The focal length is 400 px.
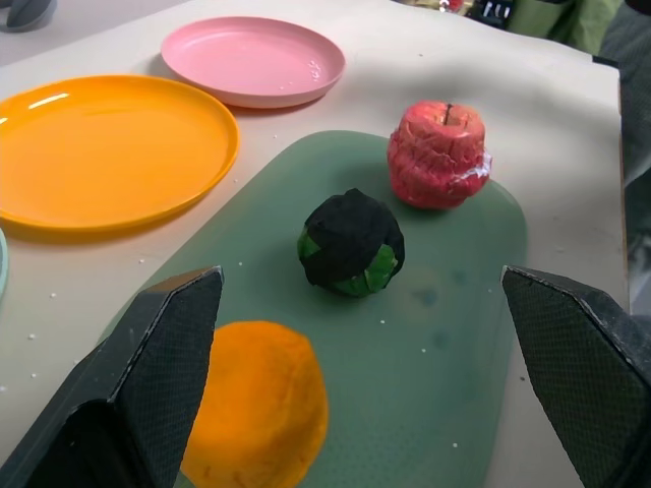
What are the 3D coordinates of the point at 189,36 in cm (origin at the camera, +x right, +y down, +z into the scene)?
(-15.6, -24.1, 45.6)

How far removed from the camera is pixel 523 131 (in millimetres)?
417

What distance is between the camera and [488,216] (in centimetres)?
30.9

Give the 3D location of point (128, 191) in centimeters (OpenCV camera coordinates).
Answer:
(-14.1, -3.9, 28.5)

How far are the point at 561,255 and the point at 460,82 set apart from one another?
0.925 feet

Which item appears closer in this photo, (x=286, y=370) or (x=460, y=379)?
(x=286, y=370)

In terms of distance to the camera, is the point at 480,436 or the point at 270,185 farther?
the point at 270,185

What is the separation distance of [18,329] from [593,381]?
0.25m

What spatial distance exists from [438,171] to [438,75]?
283mm

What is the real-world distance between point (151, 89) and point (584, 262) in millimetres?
391

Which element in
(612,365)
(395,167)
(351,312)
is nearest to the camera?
(612,365)

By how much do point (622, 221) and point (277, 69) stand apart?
1.204 feet

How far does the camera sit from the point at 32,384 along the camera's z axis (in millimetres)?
192

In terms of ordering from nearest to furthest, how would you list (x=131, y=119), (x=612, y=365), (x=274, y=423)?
(x=612, y=365)
(x=274, y=423)
(x=131, y=119)

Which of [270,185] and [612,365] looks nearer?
[612,365]

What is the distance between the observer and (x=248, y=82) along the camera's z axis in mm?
416

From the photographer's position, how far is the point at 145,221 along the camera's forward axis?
257 mm

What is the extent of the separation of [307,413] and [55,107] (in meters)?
0.34

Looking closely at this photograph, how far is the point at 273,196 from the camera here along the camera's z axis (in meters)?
0.30

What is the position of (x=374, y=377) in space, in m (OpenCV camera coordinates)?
(0.026, 0.069, 0.209)

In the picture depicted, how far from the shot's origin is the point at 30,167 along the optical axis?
0.946 ft

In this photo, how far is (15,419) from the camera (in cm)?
18.2

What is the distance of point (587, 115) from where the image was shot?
466mm
